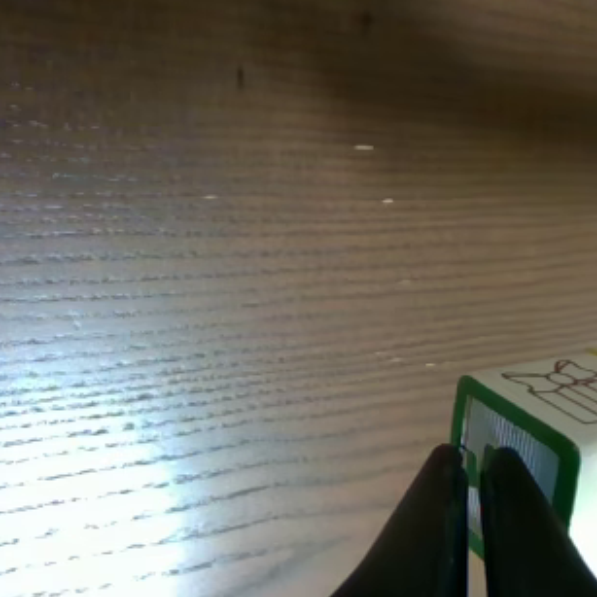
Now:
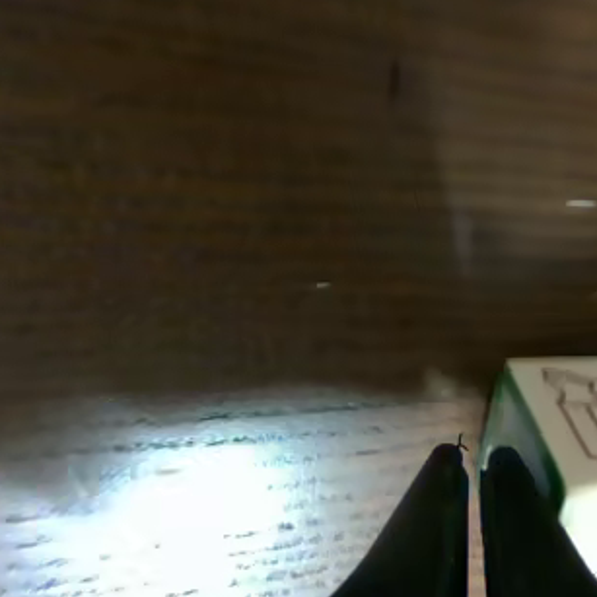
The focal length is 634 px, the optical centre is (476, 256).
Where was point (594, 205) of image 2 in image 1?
[373, 148]
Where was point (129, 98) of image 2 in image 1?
[93, 92]
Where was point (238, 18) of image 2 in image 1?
[150, 48]
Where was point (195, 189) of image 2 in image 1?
[132, 141]
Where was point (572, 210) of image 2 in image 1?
[360, 152]
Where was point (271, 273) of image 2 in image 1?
[179, 189]
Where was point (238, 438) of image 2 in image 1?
[166, 293]
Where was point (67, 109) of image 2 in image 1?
[60, 99]
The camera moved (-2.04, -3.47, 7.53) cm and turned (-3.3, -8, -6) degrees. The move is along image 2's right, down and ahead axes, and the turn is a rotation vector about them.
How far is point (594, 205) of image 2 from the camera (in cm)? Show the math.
In image 1: (373, 148)
Lens distortion: small
Corrected for the turn = (373, 148) rotated by (3.3, 8, 6) degrees = (475, 106)
Parallax in x = 475 − 594 = -119 px
Pixels from centre = 475 − 476 = -1 px
Depth = (focal length × move right − pixels from centre × move ahead) / parallax = (634 × (-2.04) − (-1) × 7.53) / (-119) = (-1293.36 − (-7.53)) / (-119) = -1285.83 / (-119) = 10.8 cm
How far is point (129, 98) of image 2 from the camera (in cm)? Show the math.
In image 1: (93, 92)
Lens distortion: small
Corrected for the turn = (93, 92) rotated by (3.3, 8, 6) degrees = (219, 32)
Parallax in x = 219 − 129 = 90 px
Pixels from centre = 219 − 476 = -257 px
Depth = (focal length × move right − pixels from centre × move ahead) / parallax = (634 × (-2.04) − (-257) × 7.53) / 90 = (-1293.36 − (-1935.21)) / 90 = 641.85 / 90 = 7.1 cm
